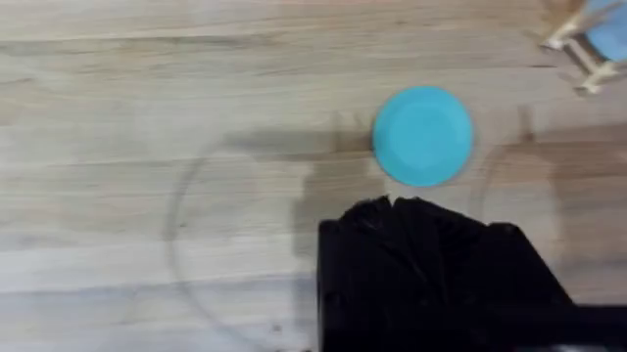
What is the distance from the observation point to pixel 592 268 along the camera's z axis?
43.5cm

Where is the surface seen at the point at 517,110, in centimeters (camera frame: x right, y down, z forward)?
(24.5, -8.1, 42.2)

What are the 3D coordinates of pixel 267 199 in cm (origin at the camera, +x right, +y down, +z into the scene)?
(-4.9, 2.4, 41.2)

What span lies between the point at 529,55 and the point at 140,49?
0.450m

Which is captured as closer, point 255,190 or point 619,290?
point 255,190

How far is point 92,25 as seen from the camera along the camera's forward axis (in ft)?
1.308

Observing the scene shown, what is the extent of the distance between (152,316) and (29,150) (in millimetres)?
232

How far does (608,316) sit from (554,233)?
38.6 cm

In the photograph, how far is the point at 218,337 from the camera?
16.29 inches

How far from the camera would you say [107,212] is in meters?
0.403

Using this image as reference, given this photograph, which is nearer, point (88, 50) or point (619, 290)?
point (88, 50)

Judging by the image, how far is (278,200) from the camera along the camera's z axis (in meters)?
0.413

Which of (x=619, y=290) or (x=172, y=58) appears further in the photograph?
(x=619, y=290)

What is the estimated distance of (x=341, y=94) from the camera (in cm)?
41.3

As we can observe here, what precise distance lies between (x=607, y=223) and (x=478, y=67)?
248 mm

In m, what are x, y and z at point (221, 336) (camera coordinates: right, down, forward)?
(-0.103, 0.183, 0.414)

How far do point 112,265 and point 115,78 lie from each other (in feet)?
0.693

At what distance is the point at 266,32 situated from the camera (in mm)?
407

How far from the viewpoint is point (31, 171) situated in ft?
1.306

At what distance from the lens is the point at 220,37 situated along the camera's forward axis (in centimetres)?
40.5

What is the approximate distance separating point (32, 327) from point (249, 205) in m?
0.278
